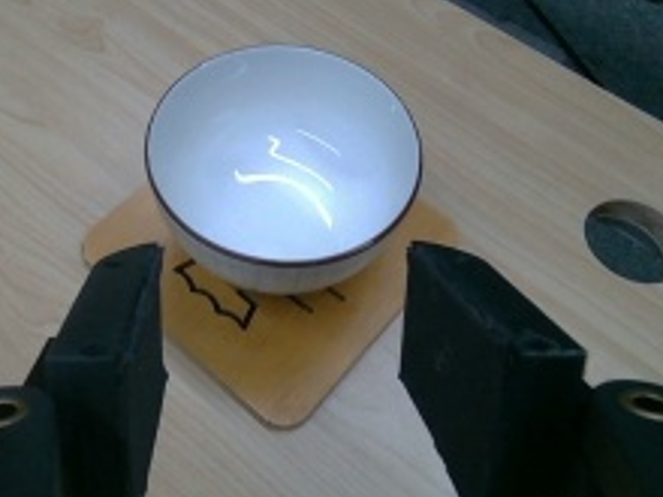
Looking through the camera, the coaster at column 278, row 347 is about 11.6 in away.
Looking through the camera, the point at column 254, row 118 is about 11.2 in away.
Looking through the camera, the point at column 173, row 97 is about 10.8 in away.
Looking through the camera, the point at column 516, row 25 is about 57.8 in away.
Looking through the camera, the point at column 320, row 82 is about 11.5 in away.
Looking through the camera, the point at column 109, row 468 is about 2.8 in away.
